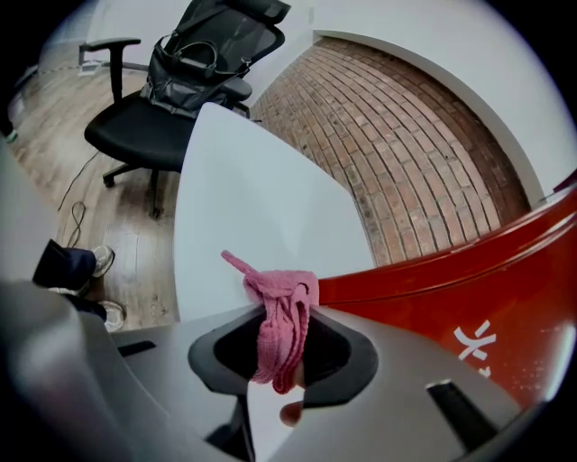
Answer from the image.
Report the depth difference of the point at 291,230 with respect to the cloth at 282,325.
11.1 centimeters.
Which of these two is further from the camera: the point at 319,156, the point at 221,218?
The point at 319,156.
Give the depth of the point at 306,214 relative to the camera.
23.2 centimeters.
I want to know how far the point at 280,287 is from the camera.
8.8 centimeters.
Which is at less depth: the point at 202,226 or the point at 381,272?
The point at 381,272.
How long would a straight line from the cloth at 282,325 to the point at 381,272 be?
7.9 centimeters.
